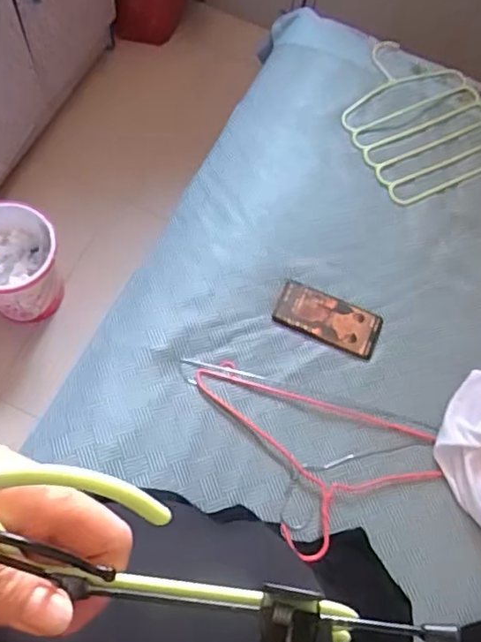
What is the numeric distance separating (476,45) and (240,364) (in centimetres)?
132.0

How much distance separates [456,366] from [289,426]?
275mm

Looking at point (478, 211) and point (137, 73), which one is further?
point (137, 73)

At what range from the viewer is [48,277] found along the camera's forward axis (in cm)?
121.5

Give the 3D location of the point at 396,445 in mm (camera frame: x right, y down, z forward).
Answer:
(225, 180, 833)

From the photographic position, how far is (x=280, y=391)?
33.66 inches

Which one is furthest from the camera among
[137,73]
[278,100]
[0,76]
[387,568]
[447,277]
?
[137,73]

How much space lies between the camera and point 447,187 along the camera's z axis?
1014 mm

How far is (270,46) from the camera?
1.163 m

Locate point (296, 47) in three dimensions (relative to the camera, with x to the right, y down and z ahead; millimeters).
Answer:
(105, -515, 1117)

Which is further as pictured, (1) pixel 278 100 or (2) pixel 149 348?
(1) pixel 278 100

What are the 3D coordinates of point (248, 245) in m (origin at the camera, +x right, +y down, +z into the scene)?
(0.012, -0.119, 0.931)

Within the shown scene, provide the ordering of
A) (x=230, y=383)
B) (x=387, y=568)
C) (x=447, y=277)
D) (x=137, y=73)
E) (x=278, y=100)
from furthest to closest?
(x=137, y=73), (x=278, y=100), (x=447, y=277), (x=230, y=383), (x=387, y=568)

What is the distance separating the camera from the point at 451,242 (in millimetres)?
973

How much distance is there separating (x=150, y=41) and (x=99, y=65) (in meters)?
0.174

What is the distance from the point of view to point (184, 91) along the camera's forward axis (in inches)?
63.43

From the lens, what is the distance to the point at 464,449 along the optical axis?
2.662ft

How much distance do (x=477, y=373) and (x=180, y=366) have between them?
0.444m

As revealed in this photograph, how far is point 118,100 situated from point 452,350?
114.2 centimetres

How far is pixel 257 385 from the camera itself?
85.6 centimetres

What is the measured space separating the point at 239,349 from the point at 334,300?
171mm

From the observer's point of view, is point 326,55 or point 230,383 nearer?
point 230,383

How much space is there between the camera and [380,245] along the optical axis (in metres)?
0.954
